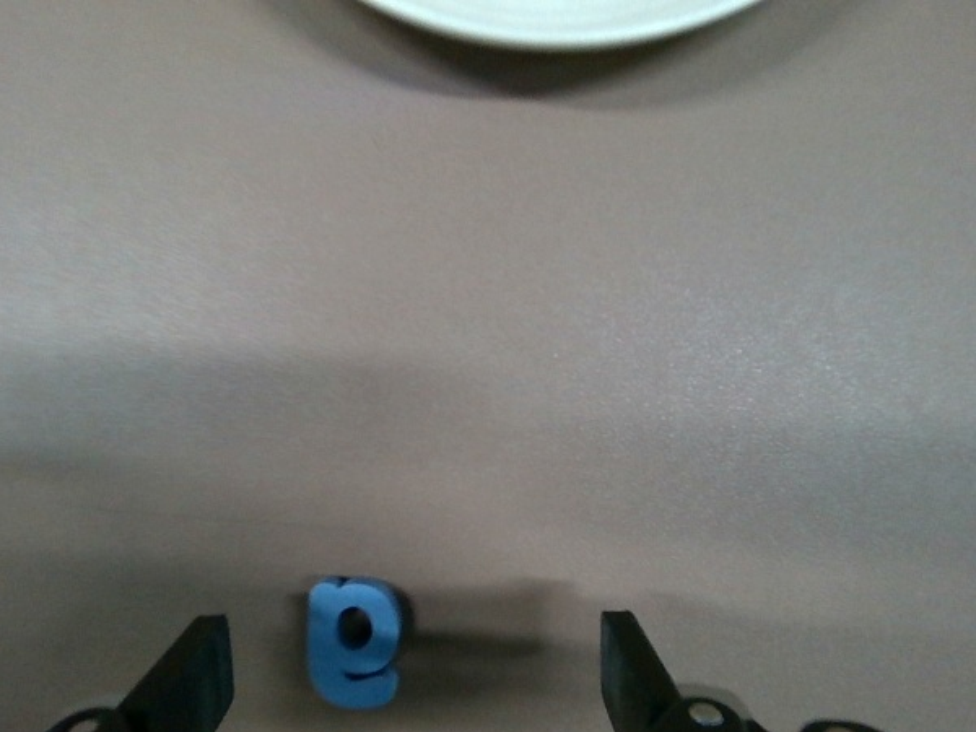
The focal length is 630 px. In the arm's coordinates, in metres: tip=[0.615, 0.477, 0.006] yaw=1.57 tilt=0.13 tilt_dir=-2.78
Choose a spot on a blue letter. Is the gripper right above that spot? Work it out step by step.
Blue letter: pixel (355, 643)
Going straight down, the gripper lands at: (421, 609)
Offset right in the image ≈ -0.018 m
Offset up in the image ≈ -0.007 m
Image right, in the arm's axes = (cos(yaw), sin(yaw)) = (cos(1.57), sin(1.57)) = (0.001, 1.000)
Image up, in the arm's axes = (-sin(yaw), cos(yaw)) = (-1.000, 0.001)
Move = offset right · image right + offset up · image up = -0.018 · (0.001, 1.000) + (-0.007) · (-1.000, 0.001) = (0.007, -0.018) m
Target = tip + move = (0.615, 0.477) + (0.007, -0.018) = (0.622, 0.459) m
Distance to move = √(0.007² + (-0.018)²) = 0.019 m
Lined up (within 0.02 m)? 0.019 < 0.02, so yes
